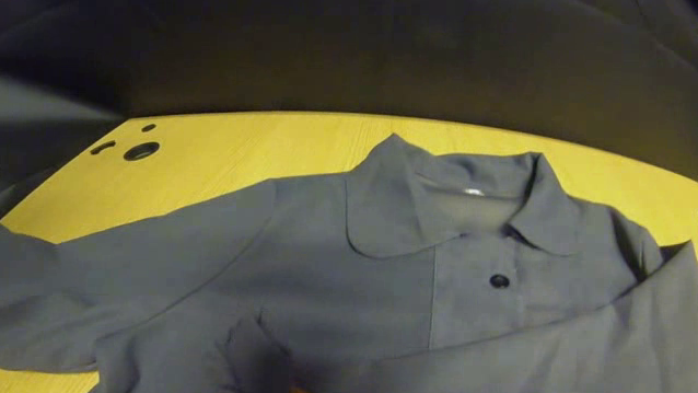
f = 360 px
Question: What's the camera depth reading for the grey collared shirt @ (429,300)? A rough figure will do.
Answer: approximately 9 inches

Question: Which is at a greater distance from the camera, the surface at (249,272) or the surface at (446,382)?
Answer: the surface at (249,272)

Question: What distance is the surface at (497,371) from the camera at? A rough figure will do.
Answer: approximately 7 inches

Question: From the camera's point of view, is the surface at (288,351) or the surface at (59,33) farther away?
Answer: the surface at (59,33)

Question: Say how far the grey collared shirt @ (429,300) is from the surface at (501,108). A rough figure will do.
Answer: approximately 13 inches

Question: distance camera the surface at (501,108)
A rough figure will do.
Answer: approximately 17 inches

